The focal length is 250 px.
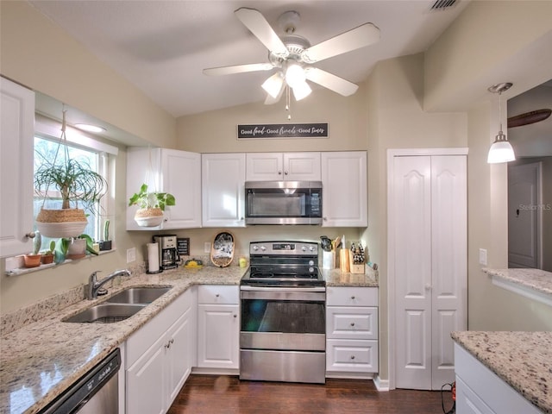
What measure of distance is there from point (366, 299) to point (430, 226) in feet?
2.70

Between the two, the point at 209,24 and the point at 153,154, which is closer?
the point at 209,24

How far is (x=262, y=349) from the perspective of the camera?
2213mm

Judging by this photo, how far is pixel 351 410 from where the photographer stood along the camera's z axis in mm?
1922

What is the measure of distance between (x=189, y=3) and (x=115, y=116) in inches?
36.4

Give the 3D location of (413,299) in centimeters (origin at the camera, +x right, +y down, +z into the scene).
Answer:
(116, 78, 213)

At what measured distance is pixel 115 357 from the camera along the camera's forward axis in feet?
3.99

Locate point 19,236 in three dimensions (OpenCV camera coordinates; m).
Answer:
(-1.06, 0.12, 1.04)

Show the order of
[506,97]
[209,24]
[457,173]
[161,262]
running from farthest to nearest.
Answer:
[161,262] → [457,173] → [506,97] → [209,24]

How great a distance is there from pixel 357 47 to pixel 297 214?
4.86ft

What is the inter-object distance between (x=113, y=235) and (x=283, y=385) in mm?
1949

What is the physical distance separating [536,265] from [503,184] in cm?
115

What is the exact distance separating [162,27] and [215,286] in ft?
6.29

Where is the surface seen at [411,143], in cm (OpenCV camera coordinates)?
(115, -54, 214)

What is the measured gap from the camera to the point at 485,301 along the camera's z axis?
1.92 metres

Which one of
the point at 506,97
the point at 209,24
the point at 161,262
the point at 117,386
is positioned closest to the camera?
the point at 117,386

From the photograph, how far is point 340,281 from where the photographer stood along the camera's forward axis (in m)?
2.22

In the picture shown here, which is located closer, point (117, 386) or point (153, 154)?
point (117, 386)

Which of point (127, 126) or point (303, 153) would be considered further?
point (303, 153)

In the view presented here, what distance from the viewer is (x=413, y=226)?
2.13 metres

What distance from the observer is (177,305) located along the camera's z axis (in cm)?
192

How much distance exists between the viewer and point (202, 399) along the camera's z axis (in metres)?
2.01

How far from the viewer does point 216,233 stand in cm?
288
